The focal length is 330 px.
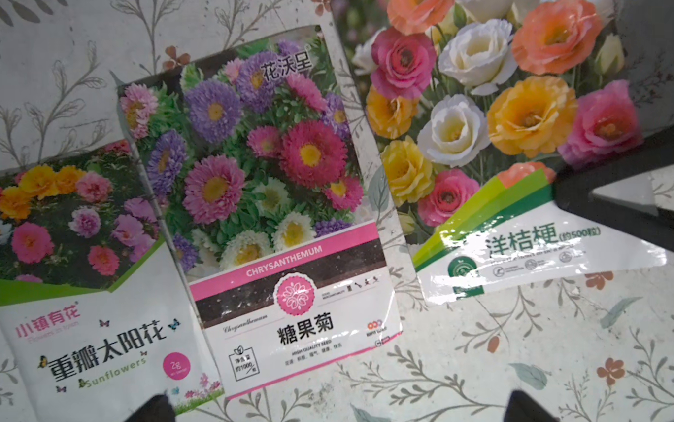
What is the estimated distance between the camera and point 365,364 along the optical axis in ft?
0.67

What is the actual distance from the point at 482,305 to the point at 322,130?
14.0 cm

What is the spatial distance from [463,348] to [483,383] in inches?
1.07

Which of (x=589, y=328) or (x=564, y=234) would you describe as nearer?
(x=564, y=234)

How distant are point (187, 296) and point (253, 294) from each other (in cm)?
3.7

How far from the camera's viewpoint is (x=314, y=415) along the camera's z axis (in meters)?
0.20

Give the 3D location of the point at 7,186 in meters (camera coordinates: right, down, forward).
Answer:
(-0.171, -0.012, 0.170)

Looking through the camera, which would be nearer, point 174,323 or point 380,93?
point 380,93

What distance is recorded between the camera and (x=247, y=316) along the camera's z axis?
0.631 feet

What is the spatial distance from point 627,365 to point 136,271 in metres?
0.32

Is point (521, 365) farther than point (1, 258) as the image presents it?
Yes

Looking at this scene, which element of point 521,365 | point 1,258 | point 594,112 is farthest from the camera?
point 521,365

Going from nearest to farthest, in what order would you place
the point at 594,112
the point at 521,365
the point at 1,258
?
the point at 594,112 < the point at 1,258 < the point at 521,365

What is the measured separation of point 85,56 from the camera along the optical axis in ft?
0.57

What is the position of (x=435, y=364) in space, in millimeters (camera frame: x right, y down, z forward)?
(62, 92, 208)

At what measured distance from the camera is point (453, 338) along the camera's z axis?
20.7cm

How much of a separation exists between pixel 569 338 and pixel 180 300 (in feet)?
0.80

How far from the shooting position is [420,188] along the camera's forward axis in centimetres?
17.0

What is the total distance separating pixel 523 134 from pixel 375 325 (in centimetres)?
12.3

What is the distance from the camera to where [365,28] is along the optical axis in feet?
0.55

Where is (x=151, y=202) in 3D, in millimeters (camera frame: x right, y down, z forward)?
(-103, -4, 182)

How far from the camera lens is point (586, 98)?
0.15 meters

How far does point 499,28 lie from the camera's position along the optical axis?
0.503 feet
